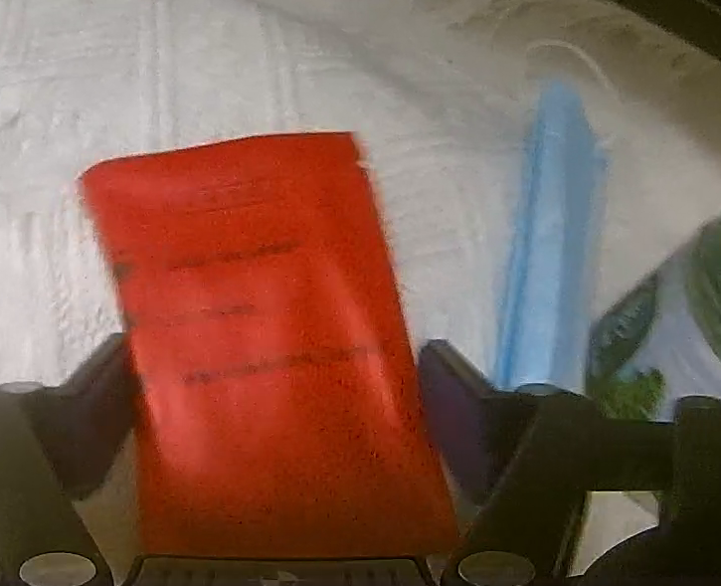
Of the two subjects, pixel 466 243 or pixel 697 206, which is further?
pixel 697 206

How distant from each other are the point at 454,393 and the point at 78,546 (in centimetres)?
6.5

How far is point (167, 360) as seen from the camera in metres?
0.125

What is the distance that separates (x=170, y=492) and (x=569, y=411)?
67 millimetres

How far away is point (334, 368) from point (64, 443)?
0.051m

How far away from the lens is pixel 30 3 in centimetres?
19.2

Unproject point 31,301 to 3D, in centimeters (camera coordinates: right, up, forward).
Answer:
(-7.3, -0.4, 15.4)

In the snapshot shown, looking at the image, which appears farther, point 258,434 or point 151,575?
point 258,434

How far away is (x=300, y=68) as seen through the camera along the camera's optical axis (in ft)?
0.674

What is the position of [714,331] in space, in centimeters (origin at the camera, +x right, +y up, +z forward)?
(8.8, -1.2, 16.9)

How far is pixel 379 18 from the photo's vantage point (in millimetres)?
276

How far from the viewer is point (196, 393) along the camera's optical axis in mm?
124

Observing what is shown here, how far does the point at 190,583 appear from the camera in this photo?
0.210ft

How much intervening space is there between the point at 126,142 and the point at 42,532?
128mm

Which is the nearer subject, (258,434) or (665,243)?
(258,434)

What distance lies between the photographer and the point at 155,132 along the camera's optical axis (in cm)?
17.9

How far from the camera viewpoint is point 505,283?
18.9 centimetres

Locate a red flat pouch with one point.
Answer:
(265, 345)
